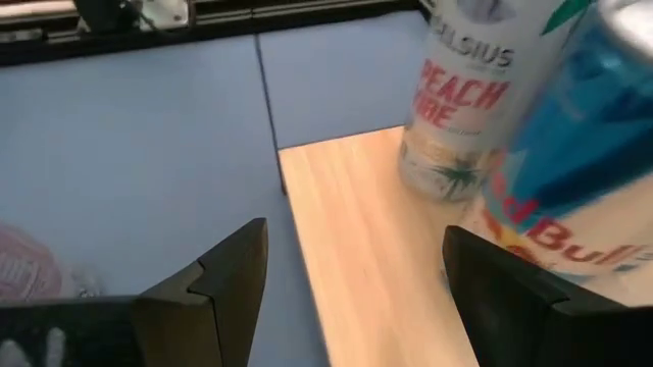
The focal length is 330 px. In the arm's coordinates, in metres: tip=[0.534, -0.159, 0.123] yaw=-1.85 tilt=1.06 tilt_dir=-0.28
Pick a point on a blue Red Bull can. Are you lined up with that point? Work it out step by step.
Blue Red Bull can: pixel (566, 164)
Where the gripper would land if lowered vertically: (350, 314)
Offset right in the picture ≈ 0.058 m
Offset up in the picture ≈ 0.009 m
Picture right, in the arm's axes = (cos(yaw), sin(yaw)) = (cos(-1.85), sin(-1.85)) = (-0.276, -0.961)
Picture up, in the arm's axes = (-sin(yaw), cos(yaw)) = (0.961, -0.276)
Move = offset right · picture right + offset up · picture up = 0.058 · (-0.276, -0.961) + 0.009 · (0.961, -0.276) = (-0.007, -0.058) m
Target = tip + move = (0.534, -0.159) + (-0.007, -0.058) = (0.527, -0.217) m
Distance to move = √((-0.007)² + (-0.058)²) = 0.058 m
Lined up (within 0.02 m)? 0.058 ≥ 0.02, so no
